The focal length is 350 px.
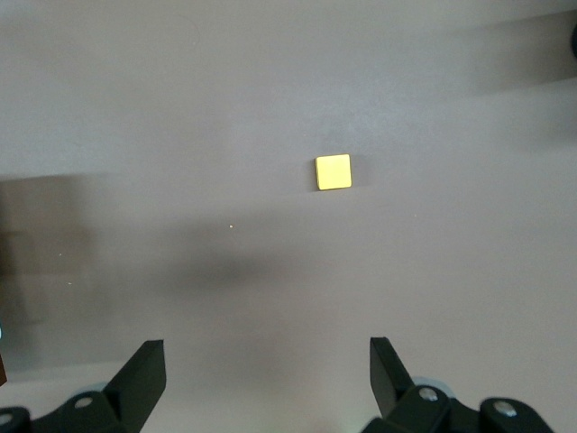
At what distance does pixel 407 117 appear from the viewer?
0.554m

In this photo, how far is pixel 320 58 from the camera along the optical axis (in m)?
0.544

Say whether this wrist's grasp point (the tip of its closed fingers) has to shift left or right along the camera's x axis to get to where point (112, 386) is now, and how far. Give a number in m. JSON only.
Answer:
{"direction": "left", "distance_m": 0.050}

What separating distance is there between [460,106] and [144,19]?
0.516 meters

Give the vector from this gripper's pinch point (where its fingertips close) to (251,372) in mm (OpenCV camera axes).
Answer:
(-60, 223, 473)

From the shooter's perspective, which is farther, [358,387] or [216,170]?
[358,387]

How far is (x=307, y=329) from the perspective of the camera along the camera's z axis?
0.619 m

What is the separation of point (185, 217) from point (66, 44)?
33.3 cm

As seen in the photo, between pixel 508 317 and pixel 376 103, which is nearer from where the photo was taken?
pixel 376 103

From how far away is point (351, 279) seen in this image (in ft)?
1.973

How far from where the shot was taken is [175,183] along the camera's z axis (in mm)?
585

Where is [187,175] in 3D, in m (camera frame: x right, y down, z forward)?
(-0.172, -0.071, 0.582)

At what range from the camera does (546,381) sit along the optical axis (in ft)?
2.030

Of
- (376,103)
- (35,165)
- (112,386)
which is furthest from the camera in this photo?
(35,165)

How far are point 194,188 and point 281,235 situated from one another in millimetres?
167

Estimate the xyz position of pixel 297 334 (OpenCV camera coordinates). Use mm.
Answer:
(11, 207, 621)

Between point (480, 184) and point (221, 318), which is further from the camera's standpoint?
point (221, 318)

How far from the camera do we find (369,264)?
1.955 feet

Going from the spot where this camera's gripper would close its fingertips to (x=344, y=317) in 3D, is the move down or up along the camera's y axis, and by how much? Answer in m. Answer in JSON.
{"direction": "down", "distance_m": 0.116}

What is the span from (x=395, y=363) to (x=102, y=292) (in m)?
0.629

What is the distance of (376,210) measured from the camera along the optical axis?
0.581m

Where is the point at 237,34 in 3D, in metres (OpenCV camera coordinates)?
(-0.083, -0.287, 0.543)

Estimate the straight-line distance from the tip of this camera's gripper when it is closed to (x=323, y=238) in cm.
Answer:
43.4

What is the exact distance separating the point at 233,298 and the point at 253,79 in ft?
1.209

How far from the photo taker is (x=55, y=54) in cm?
55.6

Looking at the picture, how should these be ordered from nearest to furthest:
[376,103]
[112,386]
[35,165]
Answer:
[112,386] → [376,103] → [35,165]

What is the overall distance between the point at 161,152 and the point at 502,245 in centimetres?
59.1
